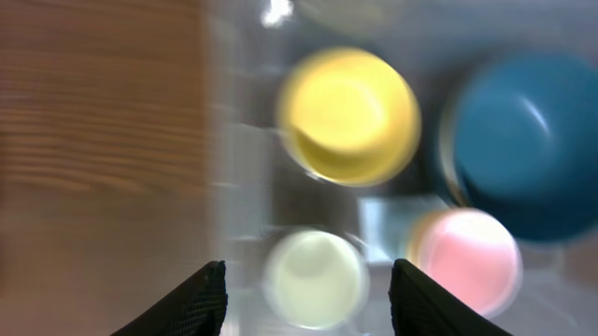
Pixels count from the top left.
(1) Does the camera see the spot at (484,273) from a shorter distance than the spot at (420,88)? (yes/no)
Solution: Yes.
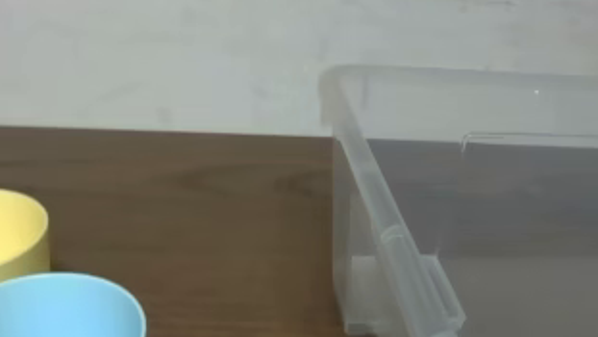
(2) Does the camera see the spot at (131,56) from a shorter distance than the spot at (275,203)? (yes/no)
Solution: No.
